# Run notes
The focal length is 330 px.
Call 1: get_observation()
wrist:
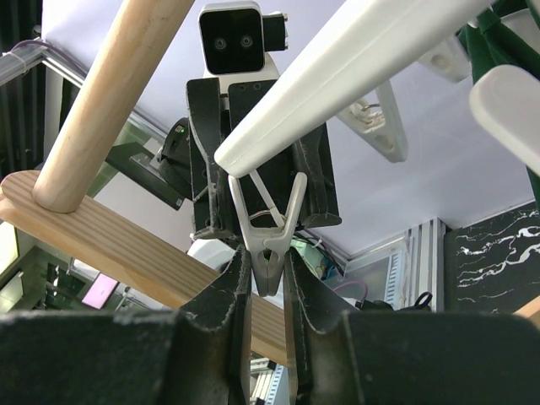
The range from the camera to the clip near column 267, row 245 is 13.1 cm.
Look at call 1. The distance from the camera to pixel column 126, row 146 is 79.1 cm.
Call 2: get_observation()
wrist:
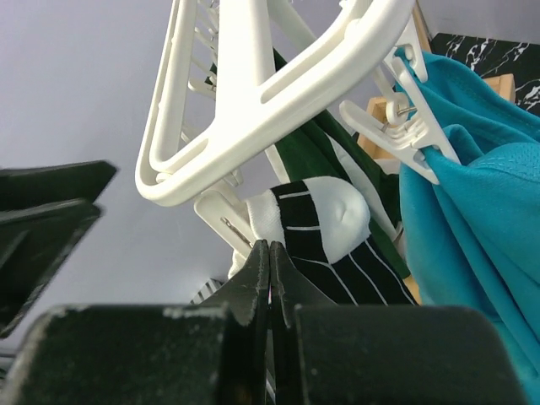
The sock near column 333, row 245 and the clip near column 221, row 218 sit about 6.2 cm from each other.
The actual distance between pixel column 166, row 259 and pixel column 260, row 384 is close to 67.7 cm.
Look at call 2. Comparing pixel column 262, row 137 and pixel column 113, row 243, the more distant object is pixel column 113, row 243.
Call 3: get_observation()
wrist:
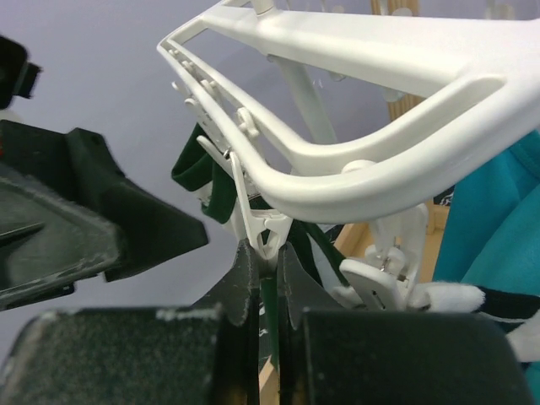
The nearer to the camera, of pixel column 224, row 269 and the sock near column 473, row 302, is the sock near column 473, row 302.
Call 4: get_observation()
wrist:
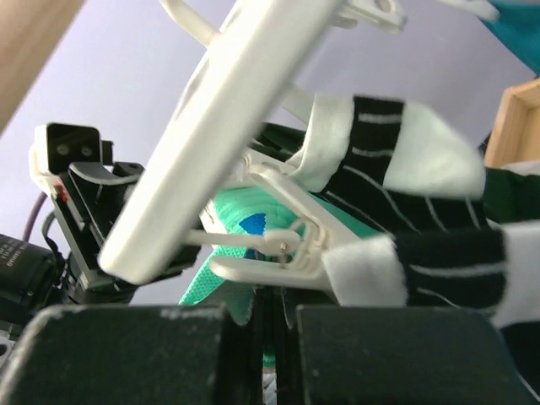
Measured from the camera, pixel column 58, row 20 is 17.4 cm away.
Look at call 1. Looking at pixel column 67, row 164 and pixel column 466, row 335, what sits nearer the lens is pixel column 466, row 335.
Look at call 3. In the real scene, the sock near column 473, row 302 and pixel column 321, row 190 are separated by 7.7 cm, point to point.
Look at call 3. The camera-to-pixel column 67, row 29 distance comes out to 42.4 cm.
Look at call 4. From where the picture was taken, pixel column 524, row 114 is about 52.2 cm away.
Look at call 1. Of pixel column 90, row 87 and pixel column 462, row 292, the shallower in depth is pixel column 90, row 87.
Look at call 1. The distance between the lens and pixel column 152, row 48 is 17.7 cm.
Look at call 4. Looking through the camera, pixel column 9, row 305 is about 24.1 cm away.
